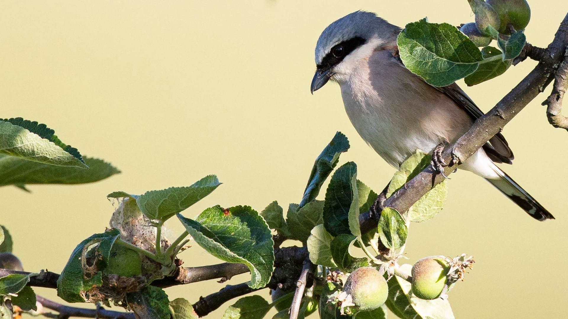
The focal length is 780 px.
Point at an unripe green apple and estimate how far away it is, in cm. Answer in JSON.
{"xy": [429, 277], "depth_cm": 40.7}
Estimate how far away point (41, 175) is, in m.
0.483
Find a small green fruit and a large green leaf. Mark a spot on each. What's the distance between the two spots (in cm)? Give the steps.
Small green fruit: pixel (367, 288), depth ≈ 39.4 cm
Large green leaf: pixel (171, 197), depth ≈ 40.6 cm
Difference in the image plane ≈ 11.1 cm
Depth difference = 40.6 - 39.4 = 1.2 cm
Distance = √(difference in the image plane² + depth difference²) = √(11.1² + 1.2²) = 11.2 cm
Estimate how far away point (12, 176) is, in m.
0.482
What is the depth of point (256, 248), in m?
0.416
